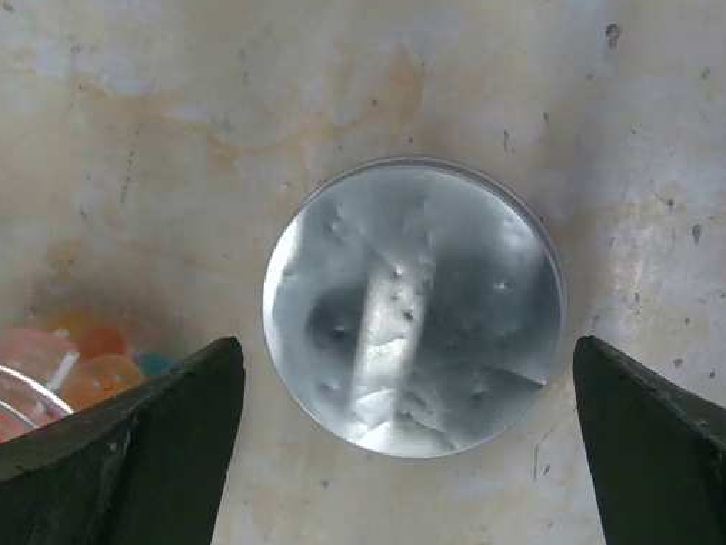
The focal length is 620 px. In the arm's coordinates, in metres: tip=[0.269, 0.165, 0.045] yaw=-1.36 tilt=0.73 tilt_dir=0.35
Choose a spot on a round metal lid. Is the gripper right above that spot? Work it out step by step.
Round metal lid: pixel (413, 309)
Where the gripper would land: (416, 332)
Gap right in the image ≈ -0.001 m
Gap up in the image ≈ 0.006 m
Image right, in the arm's axes = (cos(yaw), sin(yaw)) = (cos(-1.36), sin(-1.36)) = (0.209, -0.978)
Image up, in the arm's axes = (-sin(yaw), cos(yaw)) = (0.978, 0.209)
Move = gap right × image right + gap up × image up = -0.001 × (0.209, -0.978) + 0.006 × (0.978, 0.209) = (0.006, 0.002) m
New position = tip + move = (0.269, 0.165) + (0.006, 0.002) = (0.275, 0.167) m
Length of the move = √(0.006² + 0.002²) = 0.006 m
Lined up (within 0.02 m)? 0.006 < 0.02, so yes
